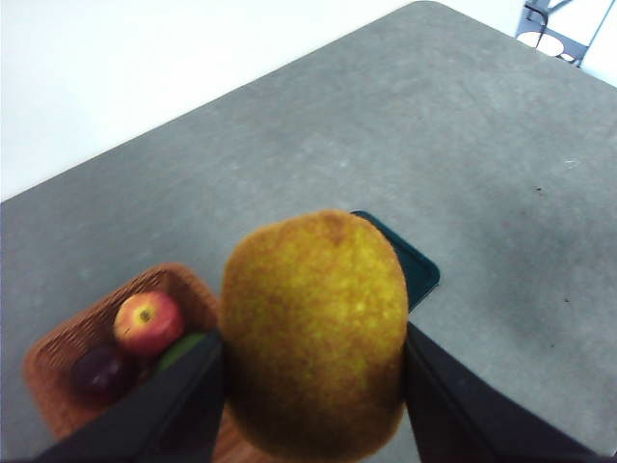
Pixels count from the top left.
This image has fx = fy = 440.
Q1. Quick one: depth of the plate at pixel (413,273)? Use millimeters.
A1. That's 595 mm.

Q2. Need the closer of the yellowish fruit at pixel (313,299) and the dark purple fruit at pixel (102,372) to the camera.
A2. The yellowish fruit is closest.

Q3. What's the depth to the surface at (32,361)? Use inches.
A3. The surface at (32,361) sits about 18 in away.

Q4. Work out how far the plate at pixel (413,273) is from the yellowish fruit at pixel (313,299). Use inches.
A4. approx 20 in

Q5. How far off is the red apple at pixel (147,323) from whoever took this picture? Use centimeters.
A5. Estimated at 46 cm.

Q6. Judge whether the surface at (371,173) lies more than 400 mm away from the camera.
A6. yes

